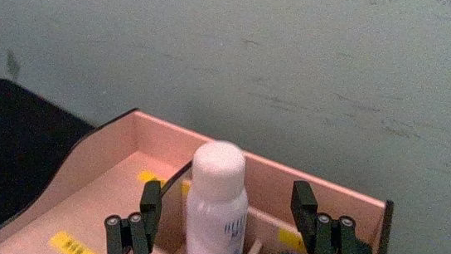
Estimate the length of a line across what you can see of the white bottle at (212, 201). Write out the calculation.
True size ≈ 4.2 cm
Opposite edges: (186, 201), (247, 201)
Size in pixels = 247 - 186 = 61 px
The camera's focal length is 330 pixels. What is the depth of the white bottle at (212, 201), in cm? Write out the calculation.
Distance = focal length × true size / size in pixels = 330 × 4.2 / 61 = 22.7 cm
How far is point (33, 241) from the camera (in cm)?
27.6
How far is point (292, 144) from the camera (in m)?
0.370
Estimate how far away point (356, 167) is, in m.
0.333
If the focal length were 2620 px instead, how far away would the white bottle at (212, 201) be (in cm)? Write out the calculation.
Distance = focal length × true size / size in pixels = 2620 × 4.2 / 61 = 180.4 cm
